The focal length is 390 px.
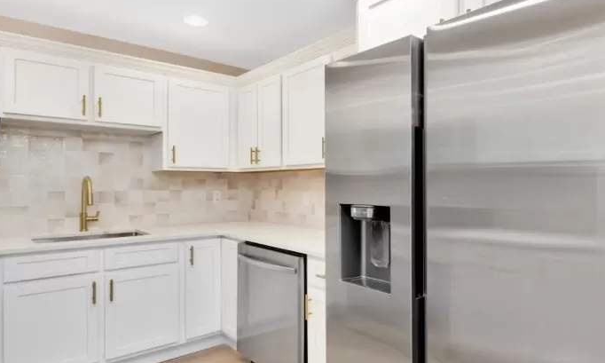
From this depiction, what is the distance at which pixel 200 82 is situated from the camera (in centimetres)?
319

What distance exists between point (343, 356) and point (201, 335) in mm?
1706

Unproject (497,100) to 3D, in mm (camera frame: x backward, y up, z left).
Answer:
(-1009, 208, -502)

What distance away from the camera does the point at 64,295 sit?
91.7 inches

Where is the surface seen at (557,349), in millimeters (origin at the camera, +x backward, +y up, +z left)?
(-901, -385, -585)

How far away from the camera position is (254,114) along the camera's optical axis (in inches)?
125

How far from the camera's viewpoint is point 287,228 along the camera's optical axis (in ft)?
10.4

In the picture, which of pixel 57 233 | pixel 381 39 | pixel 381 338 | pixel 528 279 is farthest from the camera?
pixel 57 233

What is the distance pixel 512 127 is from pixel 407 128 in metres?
0.33

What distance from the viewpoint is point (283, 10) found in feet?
7.94

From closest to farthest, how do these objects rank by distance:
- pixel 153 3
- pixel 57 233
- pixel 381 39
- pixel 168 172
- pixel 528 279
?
pixel 528 279 → pixel 381 39 → pixel 153 3 → pixel 57 233 → pixel 168 172

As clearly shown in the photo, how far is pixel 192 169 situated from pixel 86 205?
31.7 inches

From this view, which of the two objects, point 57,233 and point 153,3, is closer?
point 153,3

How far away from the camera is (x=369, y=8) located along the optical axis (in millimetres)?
1927

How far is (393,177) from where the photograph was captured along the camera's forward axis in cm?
129

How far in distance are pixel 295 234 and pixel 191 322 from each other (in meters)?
0.99

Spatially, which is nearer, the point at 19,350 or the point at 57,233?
the point at 19,350

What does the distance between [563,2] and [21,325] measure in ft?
9.29

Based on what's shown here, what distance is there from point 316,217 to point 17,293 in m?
1.97

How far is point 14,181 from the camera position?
8.77 feet

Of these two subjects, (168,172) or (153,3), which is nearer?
(153,3)

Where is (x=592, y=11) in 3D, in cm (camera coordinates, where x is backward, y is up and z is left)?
(-86, 37, -63)

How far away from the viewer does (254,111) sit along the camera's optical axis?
3185 mm
